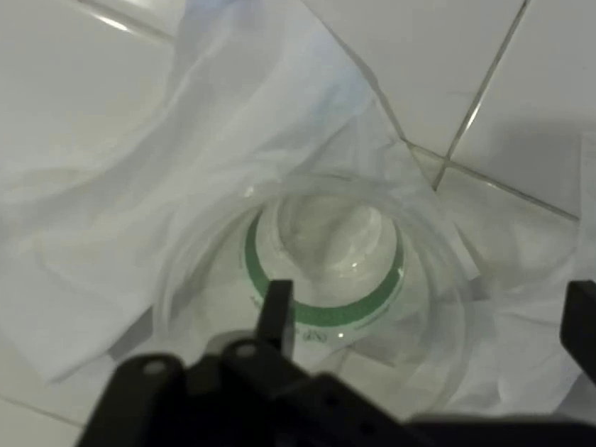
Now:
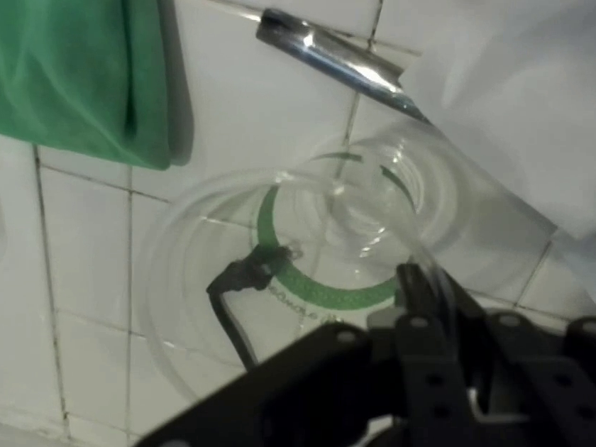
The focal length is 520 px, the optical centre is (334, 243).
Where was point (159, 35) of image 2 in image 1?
out of view
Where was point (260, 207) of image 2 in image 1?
out of view
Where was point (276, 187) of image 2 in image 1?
out of view
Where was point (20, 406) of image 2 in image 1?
out of view
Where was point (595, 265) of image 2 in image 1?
hidden
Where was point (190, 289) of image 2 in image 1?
out of view
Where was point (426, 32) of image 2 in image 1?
out of view
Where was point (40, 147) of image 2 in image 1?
out of view
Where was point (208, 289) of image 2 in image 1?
out of view
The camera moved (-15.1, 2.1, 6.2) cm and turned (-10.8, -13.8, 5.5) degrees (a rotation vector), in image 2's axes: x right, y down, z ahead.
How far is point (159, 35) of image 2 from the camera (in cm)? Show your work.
Same point in image 1: out of view, so can't triangulate
Estimated depth ≈ 23.5 cm
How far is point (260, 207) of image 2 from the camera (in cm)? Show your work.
Same point in image 1: out of view, so can't triangulate
Estimated depth ≈ 25.0 cm
